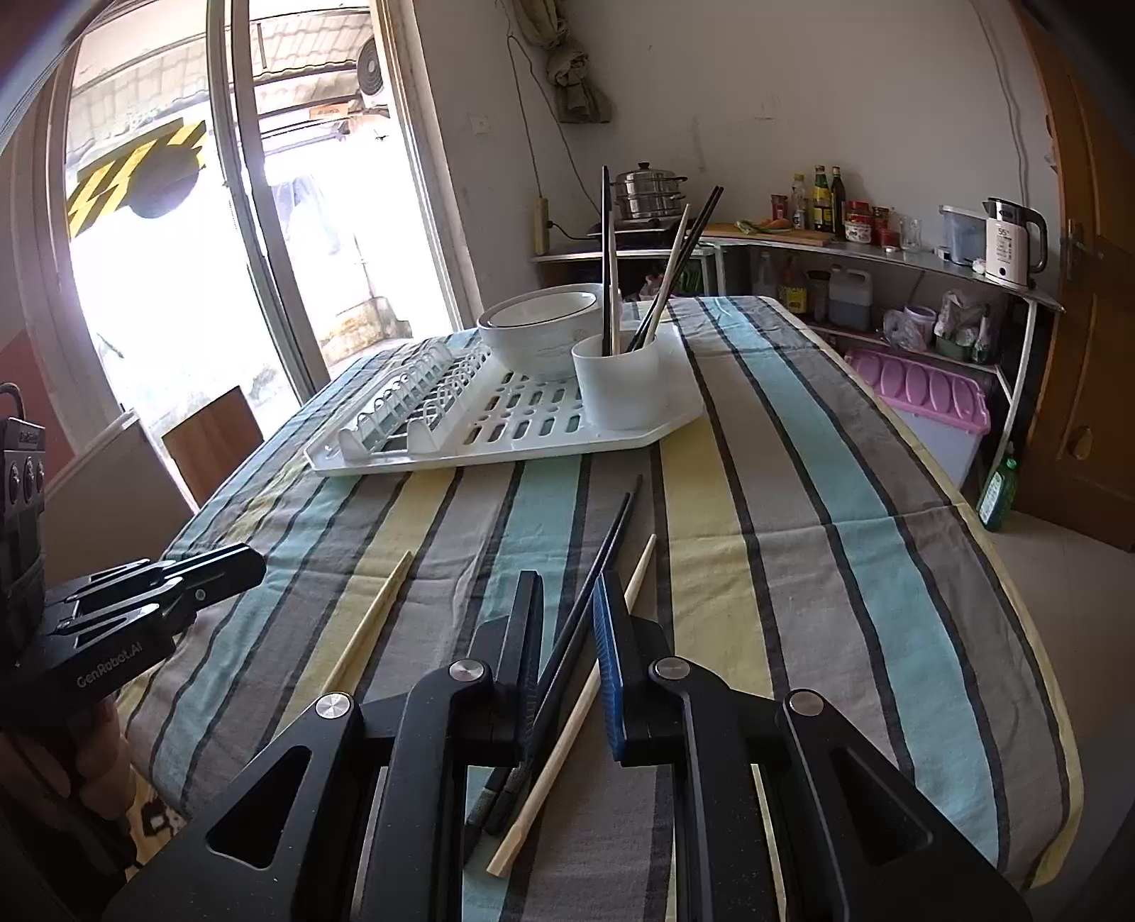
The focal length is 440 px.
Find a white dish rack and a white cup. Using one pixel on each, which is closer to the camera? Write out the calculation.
White dish rack: pixel (451, 408), depth: about 40.5 cm
White cup: pixel (621, 389), depth: about 31.6 cm
Comparison: 31.6 < 40.5
Closer: white cup
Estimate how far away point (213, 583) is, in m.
0.139
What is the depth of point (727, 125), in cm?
118.1
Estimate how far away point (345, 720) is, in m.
0.062
